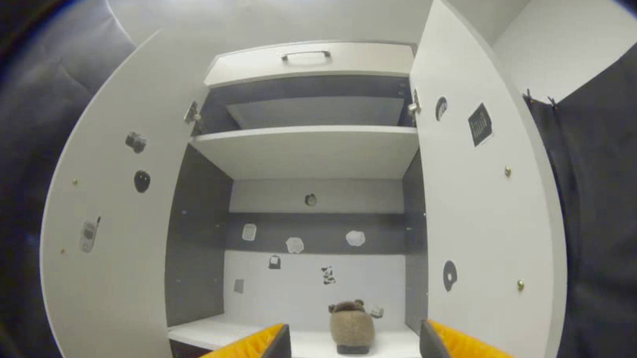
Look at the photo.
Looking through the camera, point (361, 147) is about 53.6 cm away.
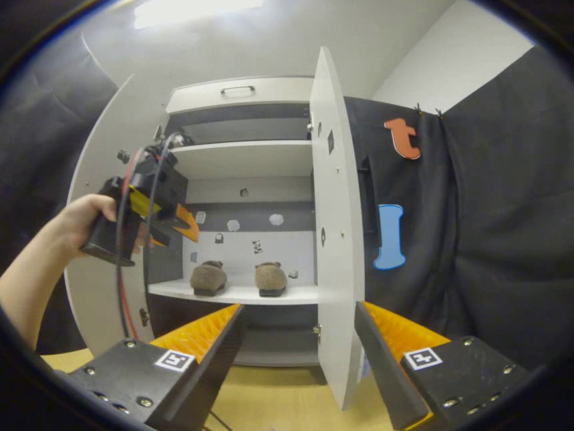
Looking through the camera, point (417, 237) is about 85.6 cm away.
